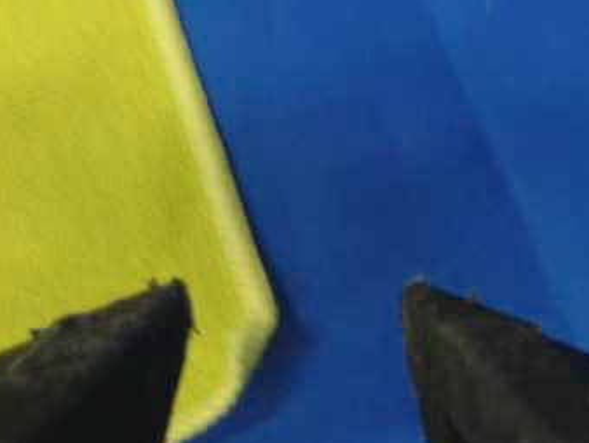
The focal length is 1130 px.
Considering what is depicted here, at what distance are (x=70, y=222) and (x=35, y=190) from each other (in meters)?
0.010

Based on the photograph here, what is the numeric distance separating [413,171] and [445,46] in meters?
0.033

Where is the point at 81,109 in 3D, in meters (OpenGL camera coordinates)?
(-0.048, 0.025, -0.256)

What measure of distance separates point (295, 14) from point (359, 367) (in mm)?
86

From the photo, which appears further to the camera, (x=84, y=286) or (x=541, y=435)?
(x=84, y=286)

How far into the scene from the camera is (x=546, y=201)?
0.258 m

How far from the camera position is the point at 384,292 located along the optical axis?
0.252 metres

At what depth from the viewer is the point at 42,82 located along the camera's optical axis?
0.843ft

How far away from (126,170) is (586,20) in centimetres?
11.5

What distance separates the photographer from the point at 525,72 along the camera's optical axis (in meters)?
0.268

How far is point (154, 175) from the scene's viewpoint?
0.253m

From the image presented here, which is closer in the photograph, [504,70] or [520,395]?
[520,395]

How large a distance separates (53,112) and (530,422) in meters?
0.178

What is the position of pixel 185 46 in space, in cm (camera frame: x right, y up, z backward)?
(-2.5, 4.1, -26.6)

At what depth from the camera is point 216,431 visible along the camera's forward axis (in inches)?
9.58

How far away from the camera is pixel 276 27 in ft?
0.886

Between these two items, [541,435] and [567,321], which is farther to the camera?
[567,321]

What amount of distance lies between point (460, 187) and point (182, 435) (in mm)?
84

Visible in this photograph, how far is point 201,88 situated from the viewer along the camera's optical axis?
26.4cm

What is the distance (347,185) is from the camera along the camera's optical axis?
0.259 meters

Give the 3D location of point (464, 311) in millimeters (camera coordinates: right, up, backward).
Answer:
(21, -11, -138)
